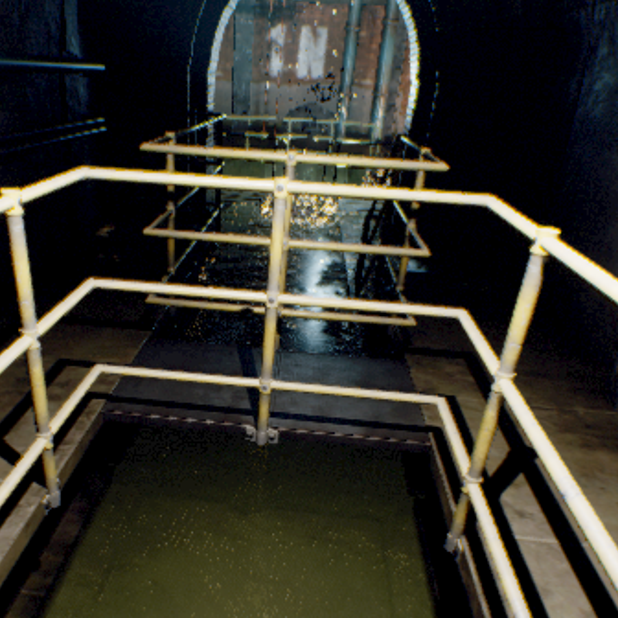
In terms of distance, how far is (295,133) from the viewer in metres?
24.5

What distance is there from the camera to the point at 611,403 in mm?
3769

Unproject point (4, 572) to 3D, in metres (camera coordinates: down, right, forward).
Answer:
(1.01, -1.17, 2.00)

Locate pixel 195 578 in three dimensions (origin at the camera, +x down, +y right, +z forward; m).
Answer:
(1.61, -0.68, 3.23)

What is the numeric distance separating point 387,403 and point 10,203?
2335 mm

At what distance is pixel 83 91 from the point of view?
289 inches

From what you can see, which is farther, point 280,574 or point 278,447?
point 278,447

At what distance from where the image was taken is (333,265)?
10.0 metres

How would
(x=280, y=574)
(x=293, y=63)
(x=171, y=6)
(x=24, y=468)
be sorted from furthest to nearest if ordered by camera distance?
(x=293, y=63) > (x=171, y=6) > (x=280, y=574) > (x=24, y=468)

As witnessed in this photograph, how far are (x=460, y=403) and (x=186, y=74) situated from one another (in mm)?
7857

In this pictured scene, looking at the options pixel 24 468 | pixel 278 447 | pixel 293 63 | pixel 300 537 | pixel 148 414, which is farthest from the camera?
pixel 293 63

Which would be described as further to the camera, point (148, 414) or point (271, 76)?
point (271, 76)

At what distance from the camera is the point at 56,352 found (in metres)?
3.71

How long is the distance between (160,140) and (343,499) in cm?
275

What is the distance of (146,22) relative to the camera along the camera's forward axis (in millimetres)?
8978

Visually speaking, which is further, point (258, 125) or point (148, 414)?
point (258, 125)

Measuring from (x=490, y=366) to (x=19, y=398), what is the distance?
245 centimetres

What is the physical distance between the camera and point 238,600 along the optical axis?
3116mm

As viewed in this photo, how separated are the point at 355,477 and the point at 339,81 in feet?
71.3

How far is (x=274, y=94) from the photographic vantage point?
78.9 ft

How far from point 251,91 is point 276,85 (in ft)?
3.27

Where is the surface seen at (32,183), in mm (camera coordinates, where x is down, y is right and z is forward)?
(-1069, -2450, 5202)

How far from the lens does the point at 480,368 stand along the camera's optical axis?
13.5 feet
